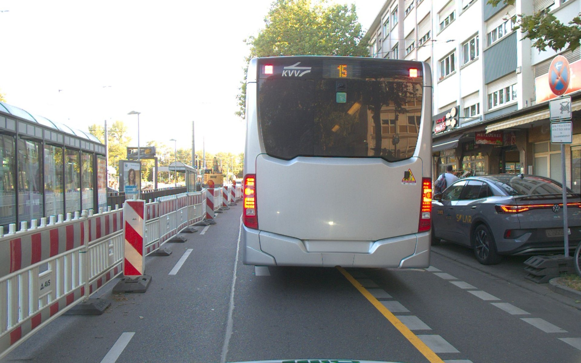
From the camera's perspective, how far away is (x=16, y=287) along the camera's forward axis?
3907 millimetres

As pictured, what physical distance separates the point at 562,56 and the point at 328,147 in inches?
159

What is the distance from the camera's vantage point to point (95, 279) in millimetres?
5932

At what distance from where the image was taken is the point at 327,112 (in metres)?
6.32

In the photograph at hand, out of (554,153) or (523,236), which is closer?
(523,236)

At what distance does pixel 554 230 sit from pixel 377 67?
448cm

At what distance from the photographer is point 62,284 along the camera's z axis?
4.88 metres

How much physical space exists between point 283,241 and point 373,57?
2567 mm

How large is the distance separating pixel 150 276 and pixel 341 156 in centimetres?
336

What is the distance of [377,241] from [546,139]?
15.1 m

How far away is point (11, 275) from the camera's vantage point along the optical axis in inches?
151

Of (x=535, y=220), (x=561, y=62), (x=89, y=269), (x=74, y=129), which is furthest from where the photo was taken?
(x=74, y=129)

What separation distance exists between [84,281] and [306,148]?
3.01 metres

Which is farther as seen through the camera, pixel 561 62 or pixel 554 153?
pixel 554 153

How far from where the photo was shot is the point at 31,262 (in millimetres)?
4228

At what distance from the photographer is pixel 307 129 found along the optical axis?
625 centimetres

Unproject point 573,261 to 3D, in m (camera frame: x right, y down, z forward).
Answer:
(4.24, 1.20, 7.44)

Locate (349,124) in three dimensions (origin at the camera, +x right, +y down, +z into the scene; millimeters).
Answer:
(699, -666, 6276)

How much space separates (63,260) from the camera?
4.90 m

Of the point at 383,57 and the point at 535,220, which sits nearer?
the point at 383,57

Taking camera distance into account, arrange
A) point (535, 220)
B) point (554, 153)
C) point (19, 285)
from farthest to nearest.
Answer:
1. point (554, 153)
2. point (535, 220)
3. point (19, 285)

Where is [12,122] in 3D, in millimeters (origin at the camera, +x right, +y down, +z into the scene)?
(-5534, -1037, 9557)

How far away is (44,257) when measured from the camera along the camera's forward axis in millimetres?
4453
